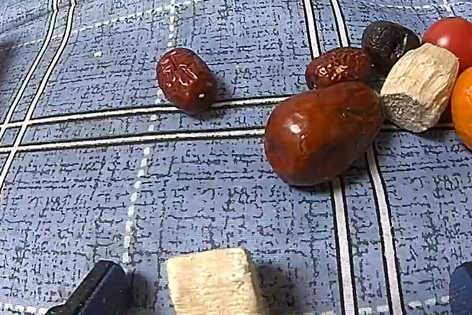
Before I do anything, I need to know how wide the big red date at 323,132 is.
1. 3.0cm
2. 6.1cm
1
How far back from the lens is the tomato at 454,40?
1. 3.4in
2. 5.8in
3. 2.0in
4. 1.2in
2
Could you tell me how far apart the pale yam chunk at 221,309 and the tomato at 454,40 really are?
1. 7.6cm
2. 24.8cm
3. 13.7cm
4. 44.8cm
3
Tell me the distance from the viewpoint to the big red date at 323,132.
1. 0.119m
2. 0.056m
1
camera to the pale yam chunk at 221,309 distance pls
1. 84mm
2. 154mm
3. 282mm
1
